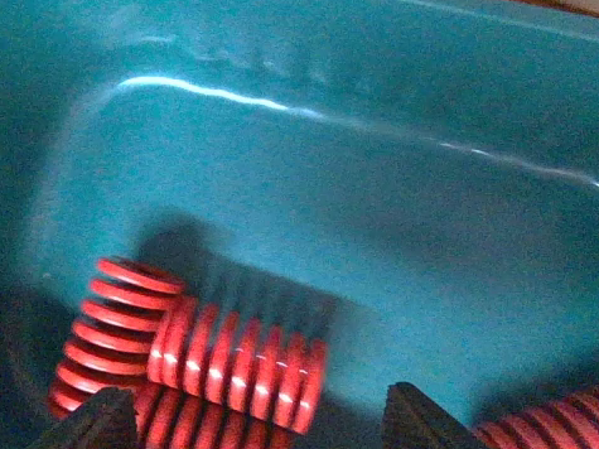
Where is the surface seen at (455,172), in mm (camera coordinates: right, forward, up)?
(54, 177, 18)

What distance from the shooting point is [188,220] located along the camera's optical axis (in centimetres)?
17.6

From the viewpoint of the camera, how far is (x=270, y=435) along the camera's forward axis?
0.15 metres

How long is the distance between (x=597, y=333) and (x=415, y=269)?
0.06m

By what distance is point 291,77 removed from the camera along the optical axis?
16.5 centimetres

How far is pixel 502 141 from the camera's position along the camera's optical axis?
170 millimetres

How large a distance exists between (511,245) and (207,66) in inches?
4.80

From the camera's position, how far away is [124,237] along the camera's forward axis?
0.576 feet

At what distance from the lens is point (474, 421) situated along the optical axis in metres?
0.17

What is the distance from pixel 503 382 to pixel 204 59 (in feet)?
0.49

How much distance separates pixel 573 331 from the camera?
17.2cm

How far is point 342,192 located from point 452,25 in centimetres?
6.9

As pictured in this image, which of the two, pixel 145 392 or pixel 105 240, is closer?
pixel 145 392

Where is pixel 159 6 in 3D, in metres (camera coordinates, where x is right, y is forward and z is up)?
(-0.040, 0.139, 0.063)

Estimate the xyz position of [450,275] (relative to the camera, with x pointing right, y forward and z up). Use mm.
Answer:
(52, 174, -18)

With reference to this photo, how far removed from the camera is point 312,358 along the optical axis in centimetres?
14.8

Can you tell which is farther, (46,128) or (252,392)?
(46,128)

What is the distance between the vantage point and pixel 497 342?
17.2 cm

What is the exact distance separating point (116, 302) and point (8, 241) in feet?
0.17

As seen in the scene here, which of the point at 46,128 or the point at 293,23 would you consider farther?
the point at 46,128
